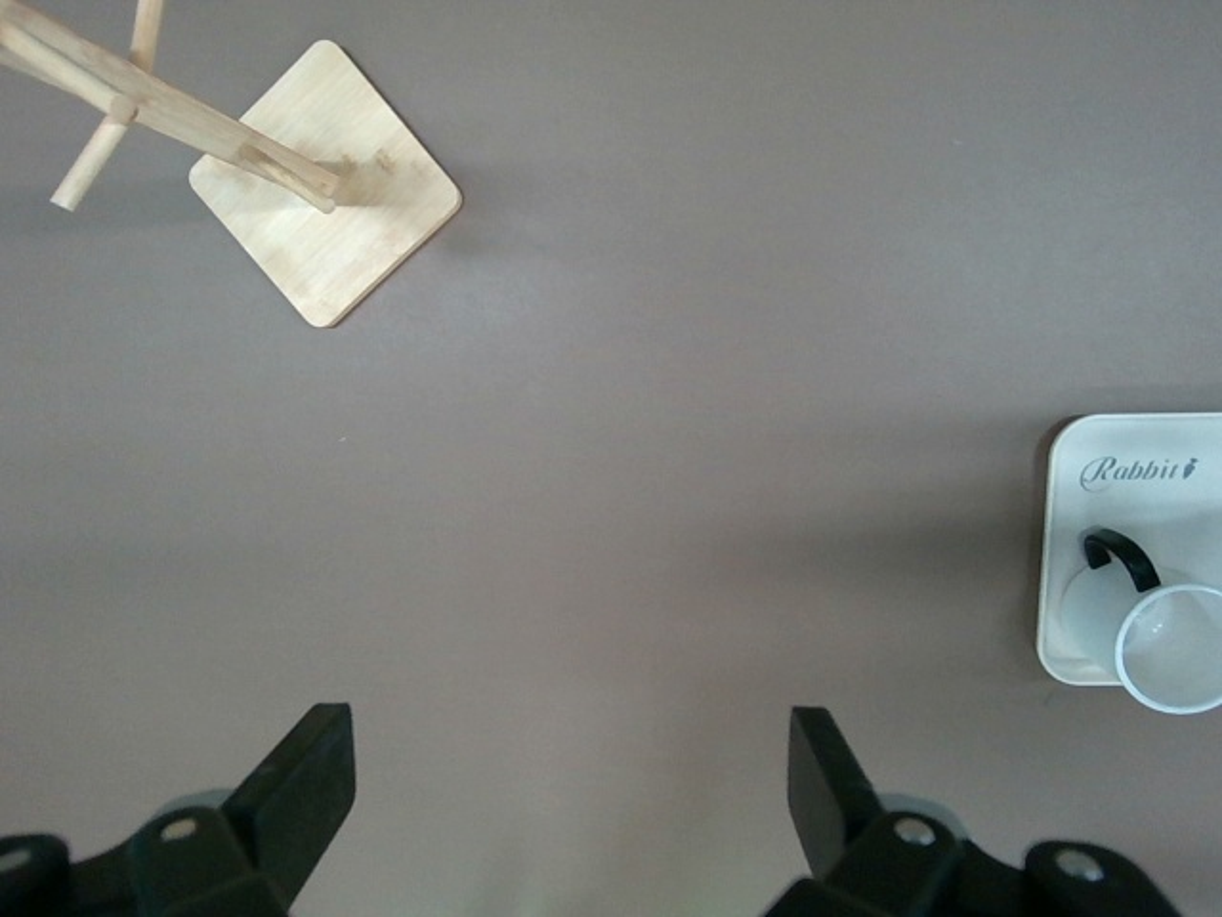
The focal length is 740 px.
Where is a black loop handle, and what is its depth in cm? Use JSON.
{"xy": [1100, 543], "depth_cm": 55.1}
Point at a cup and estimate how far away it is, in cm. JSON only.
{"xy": [1152, 631], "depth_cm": 59.1}
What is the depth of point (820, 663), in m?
0.616
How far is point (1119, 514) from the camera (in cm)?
58.0
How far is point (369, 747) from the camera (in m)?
0.653
